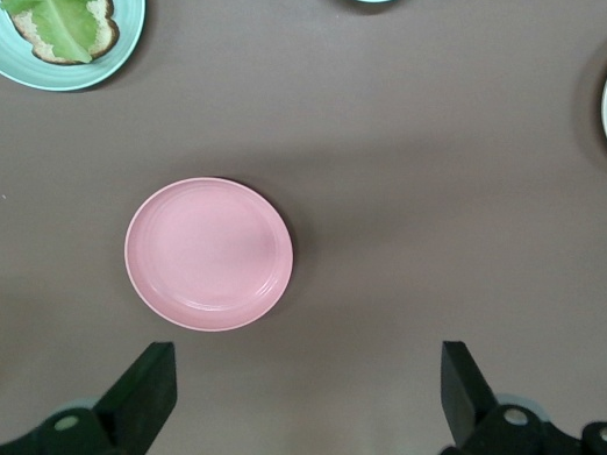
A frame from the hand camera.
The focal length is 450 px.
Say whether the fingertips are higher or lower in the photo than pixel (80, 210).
lower
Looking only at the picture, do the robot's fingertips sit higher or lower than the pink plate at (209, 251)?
lower
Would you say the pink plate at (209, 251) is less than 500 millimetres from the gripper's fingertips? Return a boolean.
true
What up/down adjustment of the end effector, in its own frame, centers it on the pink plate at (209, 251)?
down: 61 millimetres
